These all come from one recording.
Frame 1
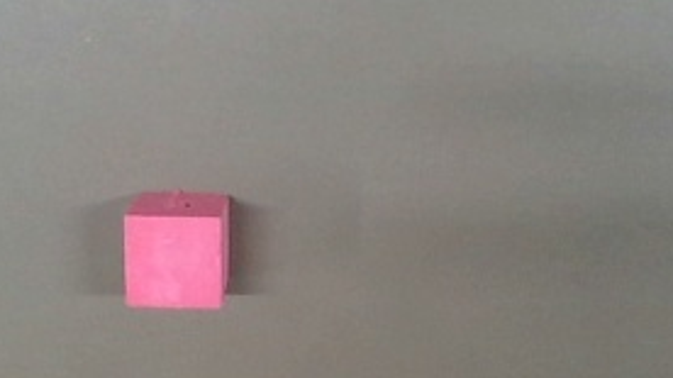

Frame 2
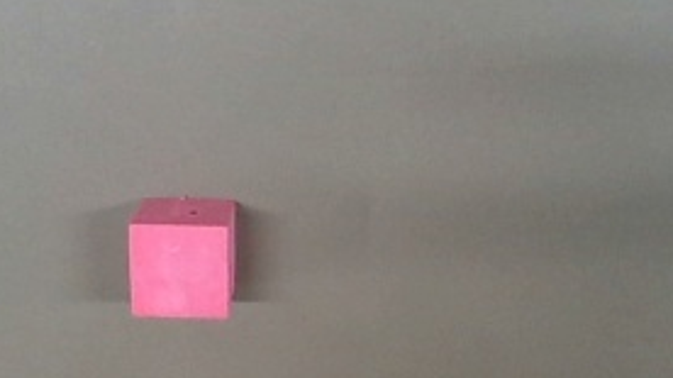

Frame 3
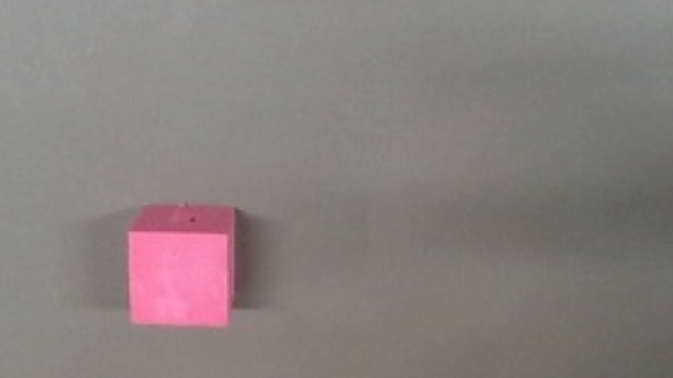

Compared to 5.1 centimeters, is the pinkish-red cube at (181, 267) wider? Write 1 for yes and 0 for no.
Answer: 1
